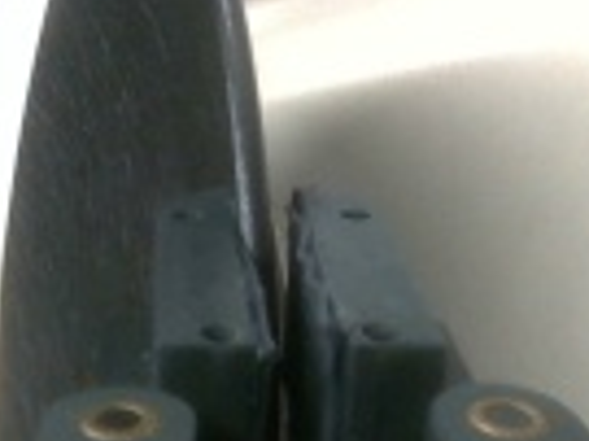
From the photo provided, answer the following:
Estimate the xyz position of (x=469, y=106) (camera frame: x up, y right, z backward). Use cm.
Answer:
(2.3, 3.4, -19.7)

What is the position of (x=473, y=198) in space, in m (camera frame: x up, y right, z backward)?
(0.004, 0.034, -0.191)

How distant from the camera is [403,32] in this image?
218 millimetres

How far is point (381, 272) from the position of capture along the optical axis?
0.090m

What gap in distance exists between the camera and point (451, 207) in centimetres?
19.5

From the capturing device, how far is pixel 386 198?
213 millimetres

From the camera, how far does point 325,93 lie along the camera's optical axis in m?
0.239

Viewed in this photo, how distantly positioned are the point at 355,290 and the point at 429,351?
1.0 cm

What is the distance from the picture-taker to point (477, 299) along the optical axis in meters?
0.185

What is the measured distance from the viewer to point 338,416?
0.080 meters

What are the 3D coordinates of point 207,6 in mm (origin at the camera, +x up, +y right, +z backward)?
(30, -13, -133)

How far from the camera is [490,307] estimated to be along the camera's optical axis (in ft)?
0.598

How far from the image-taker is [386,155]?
215 millimetres
